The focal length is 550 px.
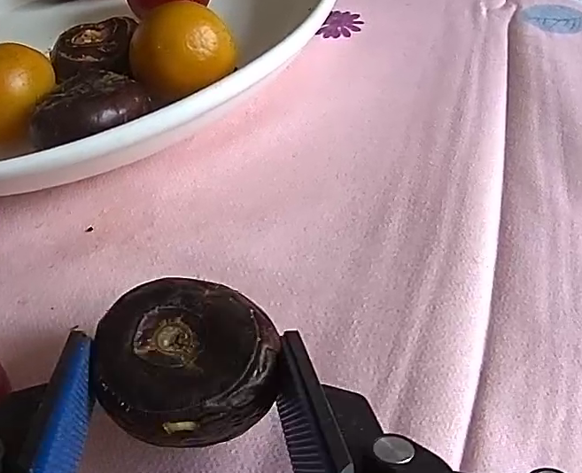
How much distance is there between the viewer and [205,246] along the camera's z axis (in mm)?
164

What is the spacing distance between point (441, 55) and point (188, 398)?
180mm

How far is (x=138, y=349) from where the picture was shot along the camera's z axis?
0.11 m

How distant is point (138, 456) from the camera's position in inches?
4.90

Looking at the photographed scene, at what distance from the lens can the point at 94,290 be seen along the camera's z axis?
0.512 ft

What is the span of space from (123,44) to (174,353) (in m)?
0.13

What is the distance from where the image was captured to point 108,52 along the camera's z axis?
18.5 centimetres

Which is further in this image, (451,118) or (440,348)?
(451,118)

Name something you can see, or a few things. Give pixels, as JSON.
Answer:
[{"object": "dark water chestnut", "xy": [184, 363]}]

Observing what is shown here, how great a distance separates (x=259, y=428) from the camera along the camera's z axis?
5.05 inches

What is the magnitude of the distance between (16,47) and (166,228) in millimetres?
88

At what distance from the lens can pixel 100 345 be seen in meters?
0.11

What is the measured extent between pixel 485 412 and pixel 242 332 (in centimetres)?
6.6

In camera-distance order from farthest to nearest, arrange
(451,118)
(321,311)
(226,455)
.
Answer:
(451,118) → (321,311) → (226,455)

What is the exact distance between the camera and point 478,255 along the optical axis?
156 mm

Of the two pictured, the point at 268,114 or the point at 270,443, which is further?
the point at 268,114

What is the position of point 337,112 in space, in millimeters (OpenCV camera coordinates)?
(18, -46, 201)

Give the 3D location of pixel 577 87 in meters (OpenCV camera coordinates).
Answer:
(0.122, -0.059, 0.200)
